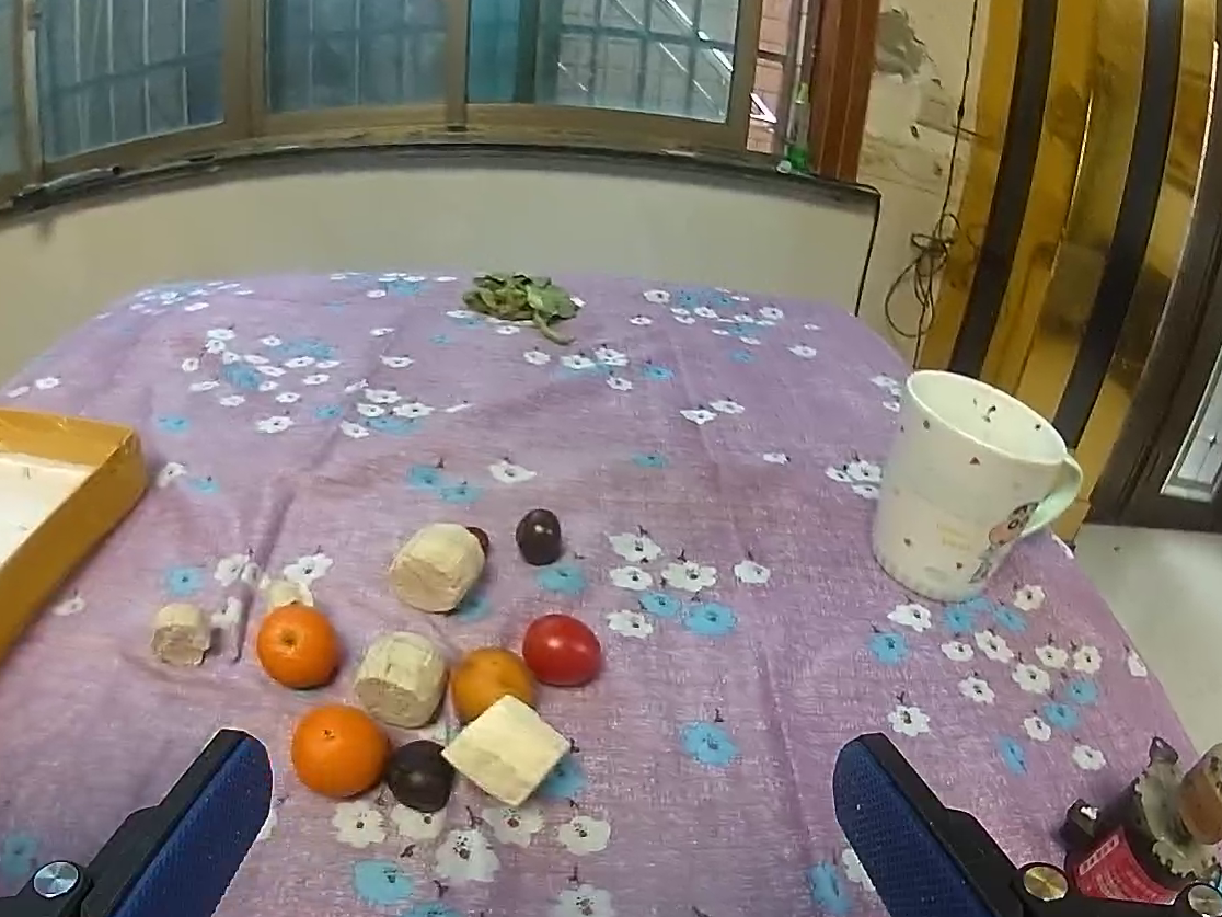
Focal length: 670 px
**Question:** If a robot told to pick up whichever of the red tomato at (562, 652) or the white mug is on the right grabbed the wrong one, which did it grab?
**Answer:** The red tomato

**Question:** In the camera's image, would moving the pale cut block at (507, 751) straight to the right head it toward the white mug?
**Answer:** Yes

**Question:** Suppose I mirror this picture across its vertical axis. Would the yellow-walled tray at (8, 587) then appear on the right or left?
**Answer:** Right

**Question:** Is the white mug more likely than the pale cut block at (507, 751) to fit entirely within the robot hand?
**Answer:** No

